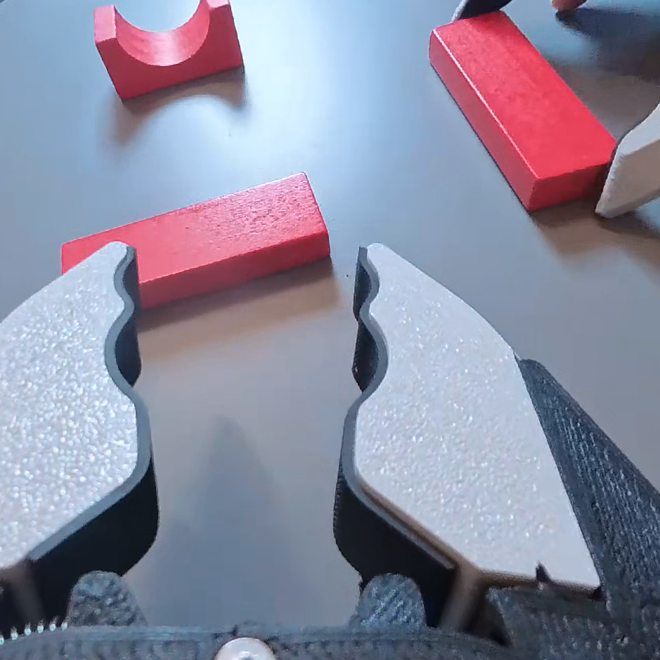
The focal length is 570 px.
Pick the nearer of the spot at pixel x=429, y=73 and the spot at pixel x=102, y=565.
spot at pixel x=102, y=565
Compare the spot at pixel x=93, y=297 with the spot at pixel x=599, y=164: which one is closer to the camera?
spot at pixel x=93, y=297
which one closer to camera, the spot at pixel x=13, y=110 or the spot at pixel x=553, y=485?
spot at pixel x=553, y=485
